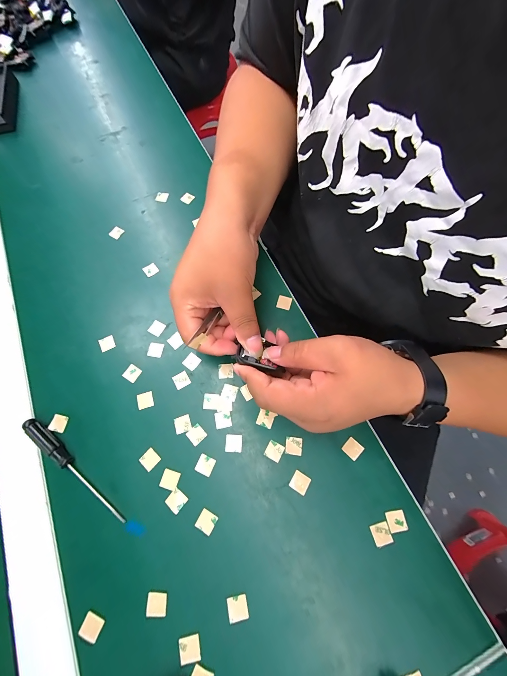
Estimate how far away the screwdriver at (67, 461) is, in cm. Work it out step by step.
Opposite edges: (25, 420), (126, 521)
Physical span across the view ≈ 13.0 cm
Span in the image = √((126 − 25)² + (521 − 420)²) = 143 px
Focal length ≈ 250 px
Depth = focal length × physical span ÷ span in the image = 250 × 13.0 ÷ 143 = 22.7 cm
